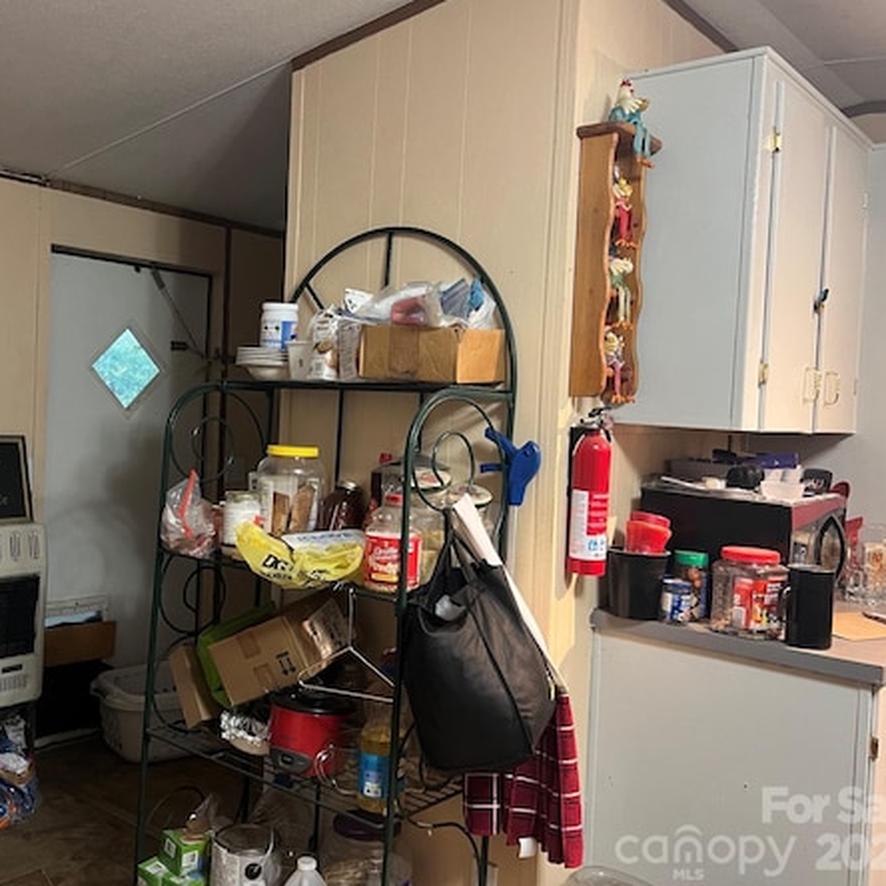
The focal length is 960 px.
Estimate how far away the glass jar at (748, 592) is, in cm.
191.5
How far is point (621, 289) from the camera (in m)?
1.971
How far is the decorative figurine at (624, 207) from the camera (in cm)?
194.5
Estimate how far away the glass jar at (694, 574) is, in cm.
202.7
